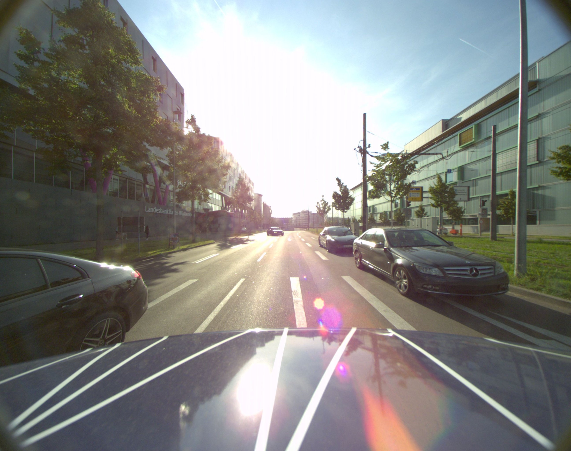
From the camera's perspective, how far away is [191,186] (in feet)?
66.3

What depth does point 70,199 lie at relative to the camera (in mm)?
18251

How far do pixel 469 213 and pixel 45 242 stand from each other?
208 ft

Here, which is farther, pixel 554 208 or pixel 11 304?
pixel 554 208

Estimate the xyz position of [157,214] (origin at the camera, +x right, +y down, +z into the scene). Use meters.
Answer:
(-19.64, -2.07, 30.53)

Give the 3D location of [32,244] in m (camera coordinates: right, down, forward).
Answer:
(-19.72, 1.26, 15.55)

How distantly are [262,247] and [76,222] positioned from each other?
18.1 meters

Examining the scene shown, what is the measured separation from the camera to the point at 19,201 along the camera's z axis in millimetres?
14844

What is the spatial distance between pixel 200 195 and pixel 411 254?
766 inches

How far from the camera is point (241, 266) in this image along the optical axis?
867 cm

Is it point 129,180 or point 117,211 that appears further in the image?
point 129,180

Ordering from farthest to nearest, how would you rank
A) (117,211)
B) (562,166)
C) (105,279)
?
(117,211), (562,166), (105,279)

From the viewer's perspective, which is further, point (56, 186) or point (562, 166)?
point (56, 186)

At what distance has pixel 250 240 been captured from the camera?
23.4 meters

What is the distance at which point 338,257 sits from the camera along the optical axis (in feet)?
32.9

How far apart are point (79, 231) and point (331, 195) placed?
82.1ft

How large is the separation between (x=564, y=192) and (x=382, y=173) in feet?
118

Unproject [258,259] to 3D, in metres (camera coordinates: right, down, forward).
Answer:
(-1.44, 1.64, 10.24)

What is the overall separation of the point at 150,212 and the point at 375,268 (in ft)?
106

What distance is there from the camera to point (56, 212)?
17.2 m

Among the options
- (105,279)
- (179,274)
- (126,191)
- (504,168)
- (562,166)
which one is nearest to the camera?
(105,279)

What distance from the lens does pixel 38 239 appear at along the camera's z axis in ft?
52.4

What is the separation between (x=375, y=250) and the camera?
547 cm
